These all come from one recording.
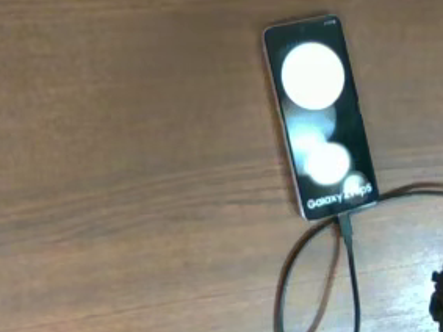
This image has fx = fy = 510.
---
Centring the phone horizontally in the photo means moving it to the left.
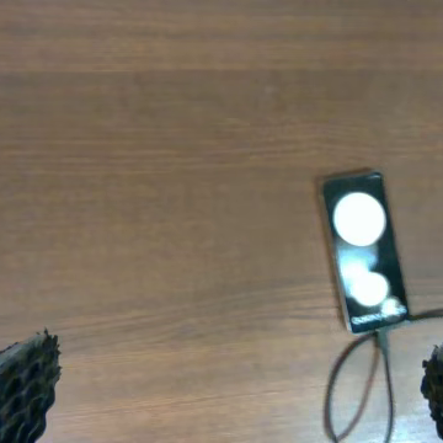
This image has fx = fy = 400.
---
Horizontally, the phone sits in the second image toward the right.
